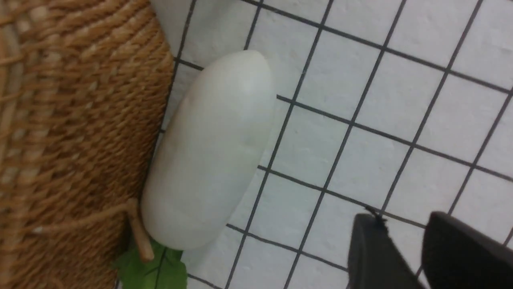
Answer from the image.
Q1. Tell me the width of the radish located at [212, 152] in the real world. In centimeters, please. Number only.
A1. 5.7

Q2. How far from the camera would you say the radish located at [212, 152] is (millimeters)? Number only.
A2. 194

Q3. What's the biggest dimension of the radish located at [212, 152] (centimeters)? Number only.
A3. 12.7

